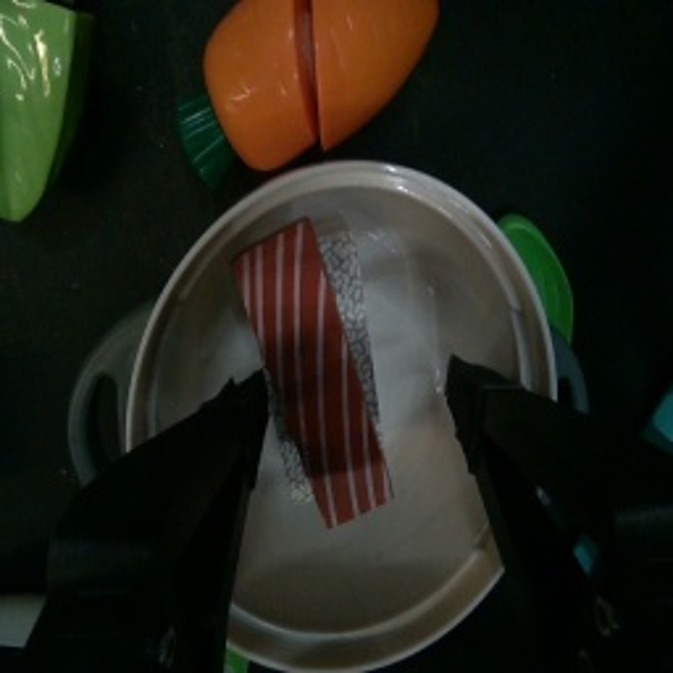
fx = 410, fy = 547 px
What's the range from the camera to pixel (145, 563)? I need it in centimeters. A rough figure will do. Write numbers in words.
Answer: seven centimetres
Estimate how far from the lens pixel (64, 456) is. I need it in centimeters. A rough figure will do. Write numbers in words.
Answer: fifteen centimetres
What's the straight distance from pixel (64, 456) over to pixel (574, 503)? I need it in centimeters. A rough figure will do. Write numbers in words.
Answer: seventeen centimetres
